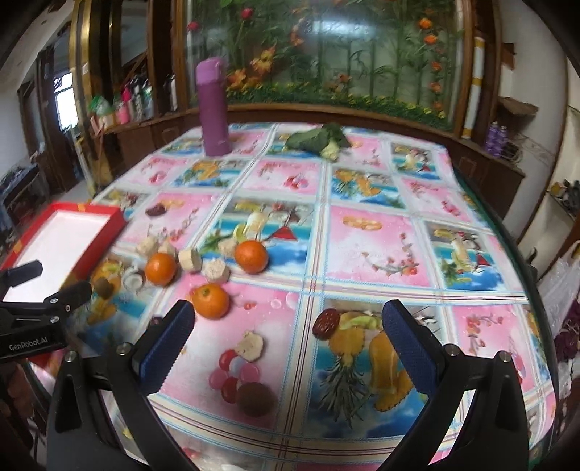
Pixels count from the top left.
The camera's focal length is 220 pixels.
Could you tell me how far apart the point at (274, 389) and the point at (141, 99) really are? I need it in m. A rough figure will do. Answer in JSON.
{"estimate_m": 2.03}
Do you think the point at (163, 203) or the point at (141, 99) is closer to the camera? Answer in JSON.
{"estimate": "point at (163, 203)"}
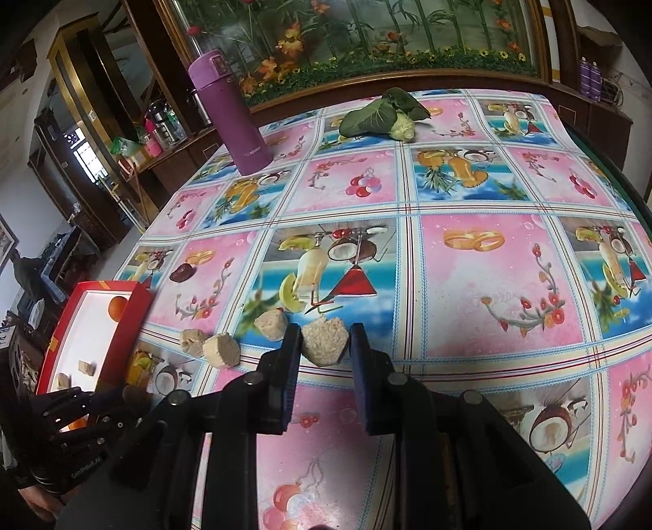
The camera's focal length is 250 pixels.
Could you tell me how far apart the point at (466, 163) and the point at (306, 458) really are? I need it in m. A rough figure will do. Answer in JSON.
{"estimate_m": 0.33}
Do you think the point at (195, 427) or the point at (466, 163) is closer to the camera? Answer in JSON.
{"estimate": "point at (195, 427)"}
